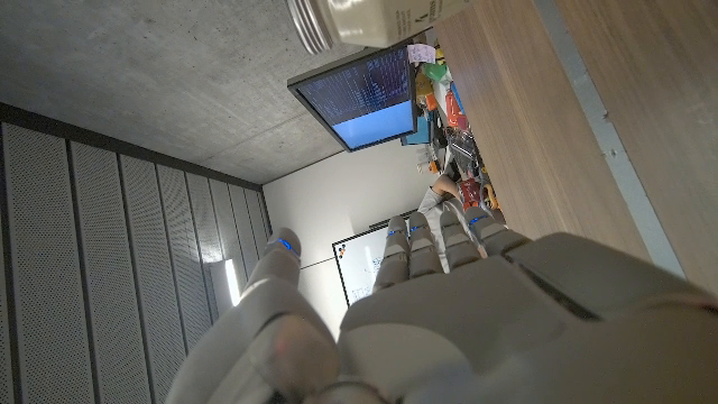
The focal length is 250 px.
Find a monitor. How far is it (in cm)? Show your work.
Pixel: (355, 93)
Edges: (313, 114), (413, 84)
Size in the image = sqrt((413 - 313)^2 + (114 - 84)^2) = 104 px
True size ≈ 36.7 cm
Depth = focal length * true size / size in the image = 250 * 36.7 / 104 = 88.2 cm
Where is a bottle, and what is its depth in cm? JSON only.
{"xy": [370, 23], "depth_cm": 14.3}
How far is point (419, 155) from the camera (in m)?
2.188
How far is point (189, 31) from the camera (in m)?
0.986
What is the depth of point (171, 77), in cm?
115.3
